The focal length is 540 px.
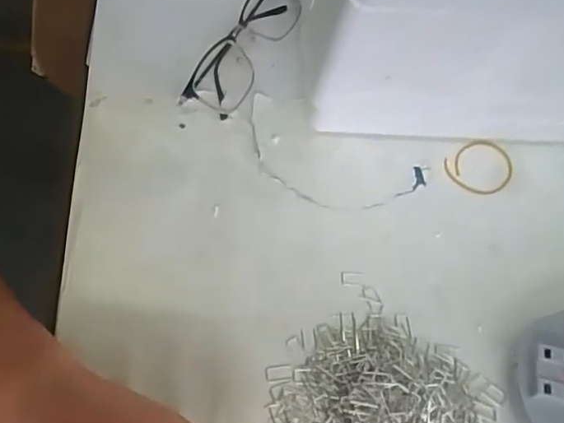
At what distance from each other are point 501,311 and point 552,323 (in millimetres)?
29

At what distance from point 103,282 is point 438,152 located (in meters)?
0.256

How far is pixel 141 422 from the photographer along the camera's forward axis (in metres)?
0.244

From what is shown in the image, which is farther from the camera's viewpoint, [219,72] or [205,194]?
[219,72]

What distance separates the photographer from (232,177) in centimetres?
37.6

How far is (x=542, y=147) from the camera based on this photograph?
1.392ft

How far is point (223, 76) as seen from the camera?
40.6 cm

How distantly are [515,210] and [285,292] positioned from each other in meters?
0.176

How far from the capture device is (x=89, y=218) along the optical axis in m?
0.338

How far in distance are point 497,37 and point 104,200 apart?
0.827 ft

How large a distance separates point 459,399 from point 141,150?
255mm

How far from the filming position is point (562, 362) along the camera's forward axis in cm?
32.2

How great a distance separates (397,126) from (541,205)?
0.377 feet

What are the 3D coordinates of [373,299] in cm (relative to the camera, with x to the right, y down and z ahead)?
(5.7, 5.6, 35.4)

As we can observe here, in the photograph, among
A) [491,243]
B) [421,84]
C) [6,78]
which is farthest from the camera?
[6,78]

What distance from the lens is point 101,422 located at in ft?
0.784

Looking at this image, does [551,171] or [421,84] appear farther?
[551,171]

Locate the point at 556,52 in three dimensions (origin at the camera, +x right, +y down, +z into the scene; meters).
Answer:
(0.153, -0.091, 0.327)

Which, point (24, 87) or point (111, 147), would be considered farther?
point (24, 87)

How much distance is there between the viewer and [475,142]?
417mm

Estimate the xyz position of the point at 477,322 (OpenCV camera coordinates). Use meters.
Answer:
(0.120, 0.069, 0.357)

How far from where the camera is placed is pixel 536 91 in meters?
0.362

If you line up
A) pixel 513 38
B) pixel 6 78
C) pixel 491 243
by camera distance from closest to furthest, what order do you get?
pixel 513 38 → pixel 491 243 → pixel 6 78
